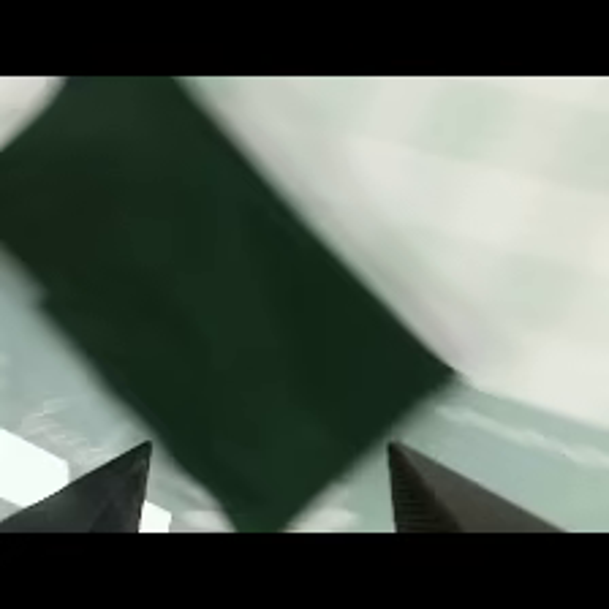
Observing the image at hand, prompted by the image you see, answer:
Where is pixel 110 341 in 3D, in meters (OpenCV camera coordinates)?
(-0.114, 0.002, 0.461)

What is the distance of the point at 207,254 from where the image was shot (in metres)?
0.415

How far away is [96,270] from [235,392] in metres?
0.138

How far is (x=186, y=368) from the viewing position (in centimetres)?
43.6

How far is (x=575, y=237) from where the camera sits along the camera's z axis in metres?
0.326

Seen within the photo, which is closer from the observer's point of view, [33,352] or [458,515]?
[458,515]

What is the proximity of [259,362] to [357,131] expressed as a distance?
0.512ft

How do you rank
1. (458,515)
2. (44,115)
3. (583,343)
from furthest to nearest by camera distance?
(44,115) → (583,343) → (458,515)

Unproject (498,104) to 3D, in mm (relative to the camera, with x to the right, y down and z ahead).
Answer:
(124, -123, 330)

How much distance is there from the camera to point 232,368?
0.421m

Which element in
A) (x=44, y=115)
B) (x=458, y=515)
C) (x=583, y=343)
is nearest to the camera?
(x=458, y=515)

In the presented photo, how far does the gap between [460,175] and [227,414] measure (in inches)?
8.39

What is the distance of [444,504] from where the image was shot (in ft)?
0.498

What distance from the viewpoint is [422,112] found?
34.7 centimetres

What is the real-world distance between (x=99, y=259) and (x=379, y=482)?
0.250 metres

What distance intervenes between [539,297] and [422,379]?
0.079 meters

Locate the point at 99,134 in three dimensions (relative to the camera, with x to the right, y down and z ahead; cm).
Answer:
(-11.6, -14.4, 43.9)

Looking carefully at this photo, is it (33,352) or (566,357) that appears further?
(33,352)

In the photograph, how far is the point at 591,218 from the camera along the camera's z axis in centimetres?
32.1

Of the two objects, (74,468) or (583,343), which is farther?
(74,468)

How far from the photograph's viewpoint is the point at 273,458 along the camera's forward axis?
420mm

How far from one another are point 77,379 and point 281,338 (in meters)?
0.176

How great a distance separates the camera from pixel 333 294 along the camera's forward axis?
1.263 feet
